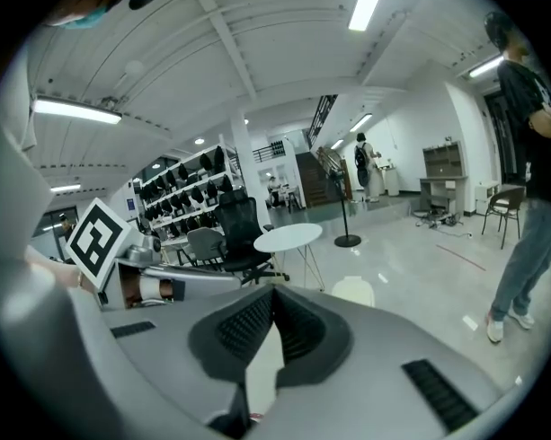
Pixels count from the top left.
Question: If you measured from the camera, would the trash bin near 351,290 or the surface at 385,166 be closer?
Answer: the trash bin near 351,290

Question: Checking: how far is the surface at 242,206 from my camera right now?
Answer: 1.60 m

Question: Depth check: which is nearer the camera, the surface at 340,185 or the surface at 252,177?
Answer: the surface at 340,185

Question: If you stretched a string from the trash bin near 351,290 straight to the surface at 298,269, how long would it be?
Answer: 1.05 m

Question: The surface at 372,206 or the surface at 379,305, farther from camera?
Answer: the surface at 372,206

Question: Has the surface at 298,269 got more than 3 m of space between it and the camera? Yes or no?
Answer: no

